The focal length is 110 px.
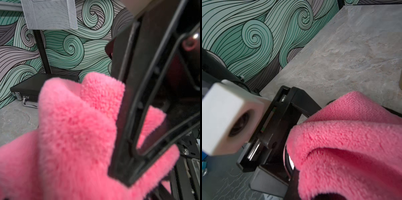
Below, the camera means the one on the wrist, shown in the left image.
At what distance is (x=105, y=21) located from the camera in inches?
22.40

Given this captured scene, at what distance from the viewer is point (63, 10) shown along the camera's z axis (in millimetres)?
517

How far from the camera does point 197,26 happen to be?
0.051 metres

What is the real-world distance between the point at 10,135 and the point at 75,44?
541mm

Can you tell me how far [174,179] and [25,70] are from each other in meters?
0.836

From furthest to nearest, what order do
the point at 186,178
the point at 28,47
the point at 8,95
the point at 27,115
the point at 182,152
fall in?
the point at 28,47 → the point at 8,95 → the point at 27,115 → the point at 182,152 → the point at 186,178

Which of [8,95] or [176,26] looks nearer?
[176,26]

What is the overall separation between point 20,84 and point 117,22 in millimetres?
576

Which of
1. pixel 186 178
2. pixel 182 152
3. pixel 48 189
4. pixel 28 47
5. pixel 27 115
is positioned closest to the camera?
pixel 48 189

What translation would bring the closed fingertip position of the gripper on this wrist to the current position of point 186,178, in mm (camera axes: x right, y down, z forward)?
(207, 123, 169)

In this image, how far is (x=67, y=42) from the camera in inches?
27.05

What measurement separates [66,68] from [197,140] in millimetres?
761

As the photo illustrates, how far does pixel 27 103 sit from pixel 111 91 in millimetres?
618

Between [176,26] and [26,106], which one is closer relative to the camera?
[176,26]

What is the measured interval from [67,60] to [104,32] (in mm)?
300

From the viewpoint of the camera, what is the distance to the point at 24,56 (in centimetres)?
66.6

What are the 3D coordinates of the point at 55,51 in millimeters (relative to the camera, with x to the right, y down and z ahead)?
(-294, -298, 743)

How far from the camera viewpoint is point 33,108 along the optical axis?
52.4 cm

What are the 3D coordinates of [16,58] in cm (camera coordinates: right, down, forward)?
(-46.7, -21.9, 62.7)

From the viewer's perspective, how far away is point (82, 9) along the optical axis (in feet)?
1.881

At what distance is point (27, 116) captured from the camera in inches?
18.96

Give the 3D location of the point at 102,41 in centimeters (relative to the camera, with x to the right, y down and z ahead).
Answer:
(1.1, -30.2, 62.3)

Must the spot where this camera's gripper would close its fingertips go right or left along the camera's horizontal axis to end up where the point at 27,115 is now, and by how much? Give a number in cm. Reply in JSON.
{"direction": "left", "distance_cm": 31.7}

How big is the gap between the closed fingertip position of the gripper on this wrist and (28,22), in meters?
0.756

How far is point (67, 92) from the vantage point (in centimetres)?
5.7

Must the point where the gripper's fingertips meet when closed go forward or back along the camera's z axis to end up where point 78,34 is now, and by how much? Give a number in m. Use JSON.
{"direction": "forward", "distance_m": 0.549}

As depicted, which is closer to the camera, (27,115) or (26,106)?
(27,115)
